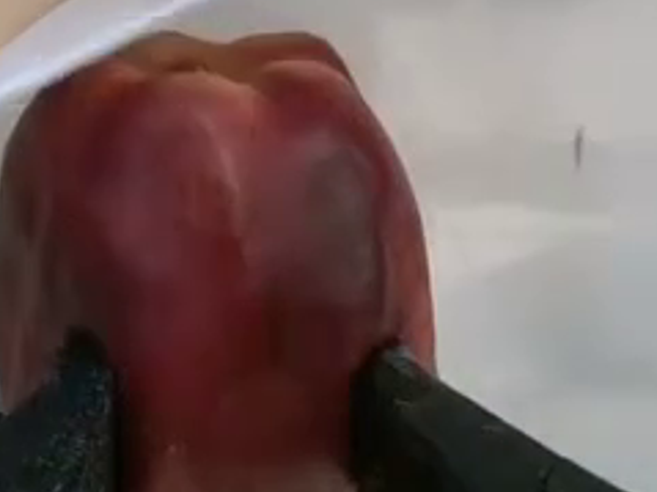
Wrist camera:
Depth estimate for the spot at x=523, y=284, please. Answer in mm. 208 mm.
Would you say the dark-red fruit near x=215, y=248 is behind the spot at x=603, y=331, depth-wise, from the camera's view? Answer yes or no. No.
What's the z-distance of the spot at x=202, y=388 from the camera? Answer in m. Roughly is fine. 0.10 m.
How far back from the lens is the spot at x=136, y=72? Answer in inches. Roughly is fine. 4 in.
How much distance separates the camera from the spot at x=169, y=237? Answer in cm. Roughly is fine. 10 cm.
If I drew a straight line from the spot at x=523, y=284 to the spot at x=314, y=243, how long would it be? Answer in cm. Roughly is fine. 11 cm.
